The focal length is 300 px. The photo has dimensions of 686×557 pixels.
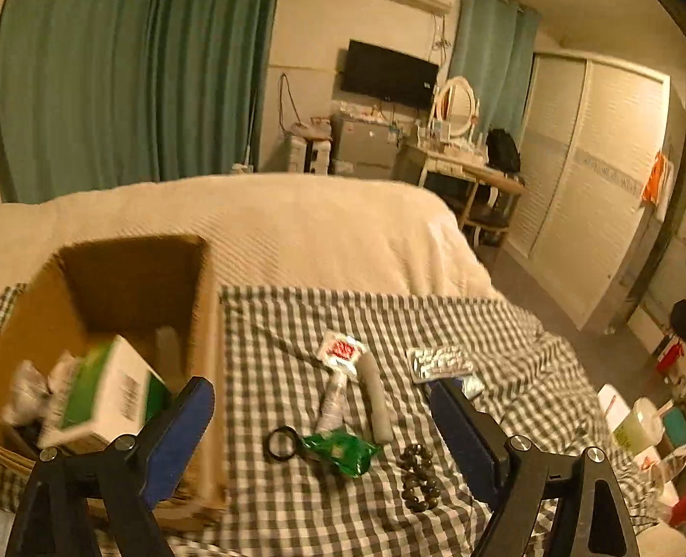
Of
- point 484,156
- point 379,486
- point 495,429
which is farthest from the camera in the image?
point 484,156

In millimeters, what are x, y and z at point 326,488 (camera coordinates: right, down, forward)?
(-13, 205, 242)

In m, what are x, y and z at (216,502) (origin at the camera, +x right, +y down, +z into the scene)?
(-0.087, 0.158, 0.154)

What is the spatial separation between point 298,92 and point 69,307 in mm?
2118

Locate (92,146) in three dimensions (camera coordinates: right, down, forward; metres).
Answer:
(-1.275, -0.725, 1.044)

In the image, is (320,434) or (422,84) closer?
(320,434)

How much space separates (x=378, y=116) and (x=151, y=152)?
1.73 m

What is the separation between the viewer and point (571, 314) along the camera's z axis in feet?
5.75

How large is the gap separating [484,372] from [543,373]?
10.3cm

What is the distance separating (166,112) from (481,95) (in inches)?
97.76

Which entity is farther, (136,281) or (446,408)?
(136,281)

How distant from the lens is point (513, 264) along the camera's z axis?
227.1cm

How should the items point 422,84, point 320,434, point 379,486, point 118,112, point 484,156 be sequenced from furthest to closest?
1. point 484,156
2. point 422,84
3. point 118,112
4. point 320,434
5. point 379,486

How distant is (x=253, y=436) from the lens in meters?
0.27

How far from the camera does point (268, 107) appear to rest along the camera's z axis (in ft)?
6.21

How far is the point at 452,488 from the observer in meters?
0.25

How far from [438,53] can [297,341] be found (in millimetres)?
2489

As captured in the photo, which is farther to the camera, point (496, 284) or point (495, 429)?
point (496, 284)

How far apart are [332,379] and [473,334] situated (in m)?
0.25

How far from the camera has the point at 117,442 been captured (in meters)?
0.06

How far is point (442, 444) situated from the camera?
0.981 ft

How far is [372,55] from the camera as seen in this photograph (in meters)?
1.73

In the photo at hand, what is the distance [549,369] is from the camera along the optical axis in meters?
0.38
